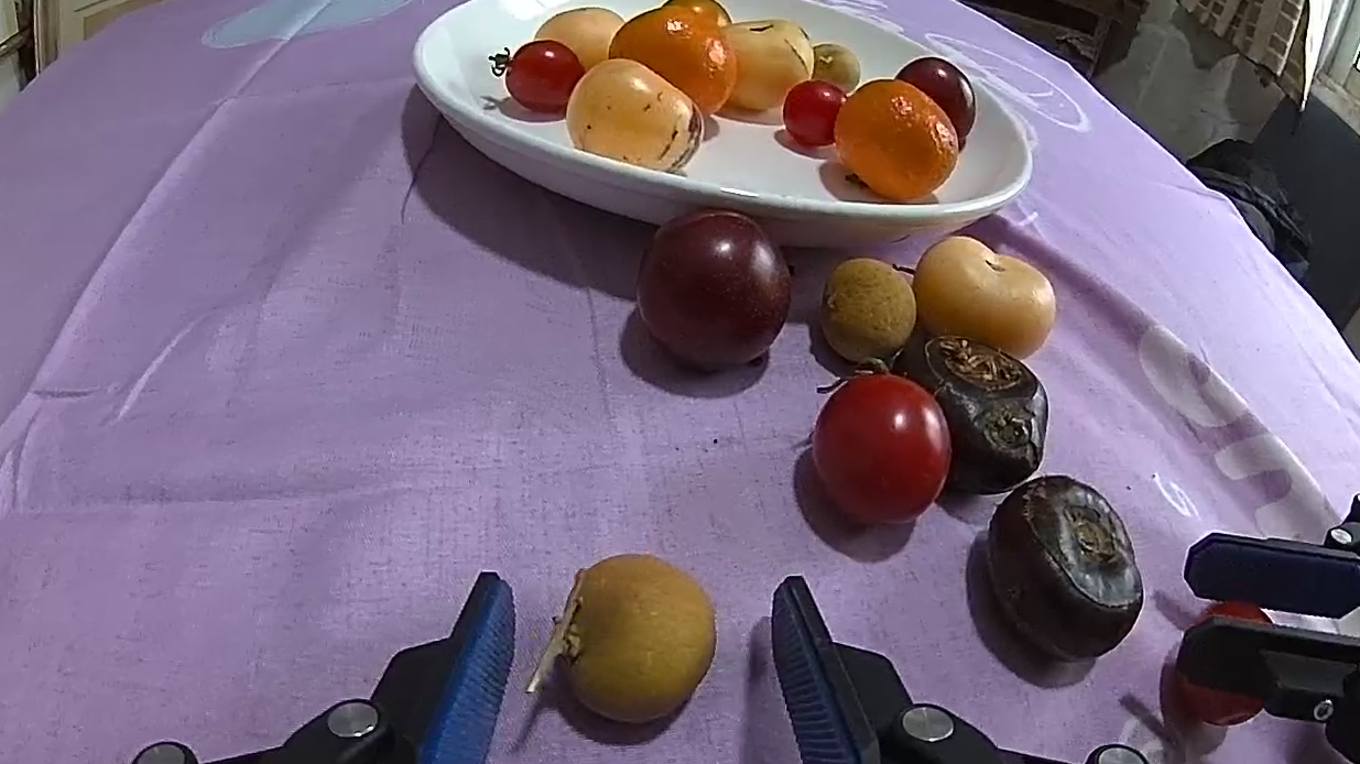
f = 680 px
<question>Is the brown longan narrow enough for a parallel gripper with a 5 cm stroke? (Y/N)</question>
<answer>Y</answer>
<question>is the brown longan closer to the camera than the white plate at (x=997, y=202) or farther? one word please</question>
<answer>closer</answer>
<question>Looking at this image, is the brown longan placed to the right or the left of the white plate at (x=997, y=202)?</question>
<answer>left</answer>
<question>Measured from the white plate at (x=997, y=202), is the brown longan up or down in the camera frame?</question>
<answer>down</answer>
